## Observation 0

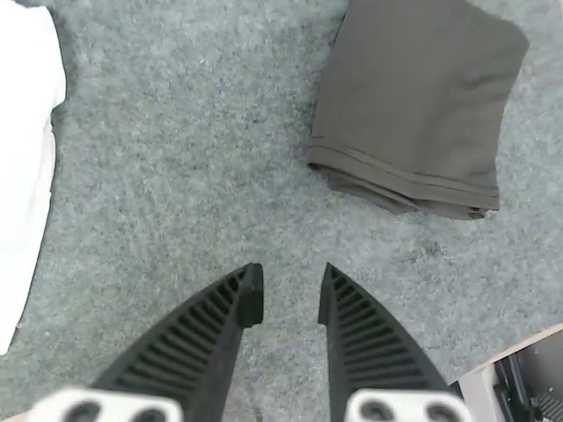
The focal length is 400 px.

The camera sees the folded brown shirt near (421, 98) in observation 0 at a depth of 300 mm.
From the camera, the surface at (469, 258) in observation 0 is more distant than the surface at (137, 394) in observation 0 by 250 mm.
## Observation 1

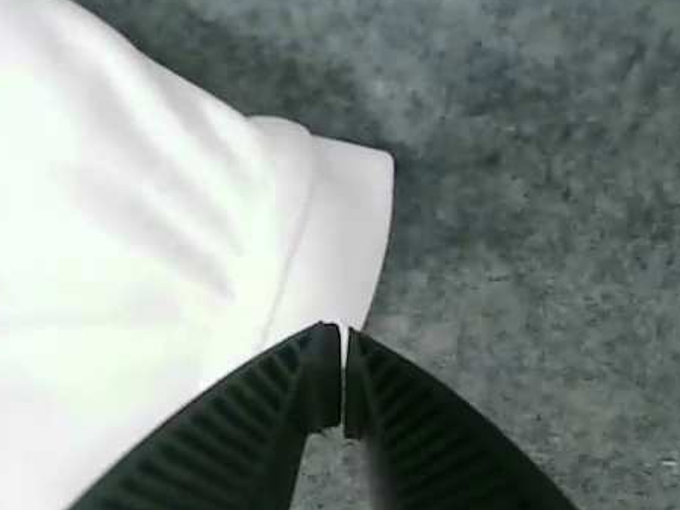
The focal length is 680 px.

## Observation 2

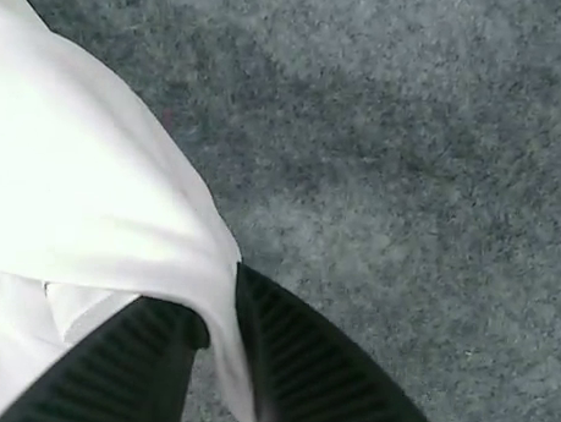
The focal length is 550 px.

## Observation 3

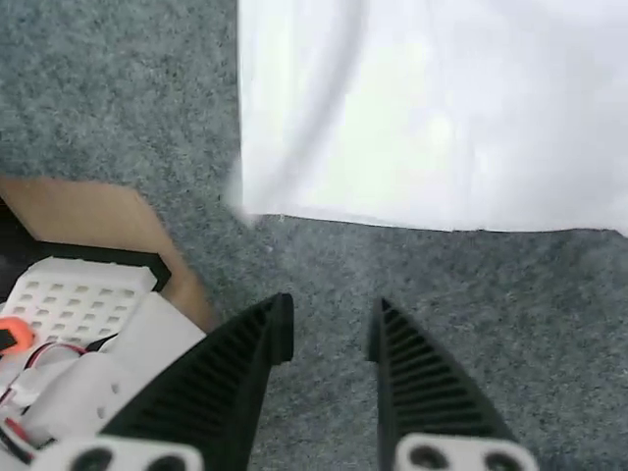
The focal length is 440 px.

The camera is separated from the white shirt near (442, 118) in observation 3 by 188 mm.
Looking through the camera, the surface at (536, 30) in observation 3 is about 173 mm away.
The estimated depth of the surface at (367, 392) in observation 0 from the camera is 76 mm.
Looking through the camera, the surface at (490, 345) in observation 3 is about 237 mm away.
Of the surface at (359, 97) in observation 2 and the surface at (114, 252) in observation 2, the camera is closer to the surface at (114, 252) in observation 2.
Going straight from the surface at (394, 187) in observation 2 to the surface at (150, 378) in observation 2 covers 174 mm.
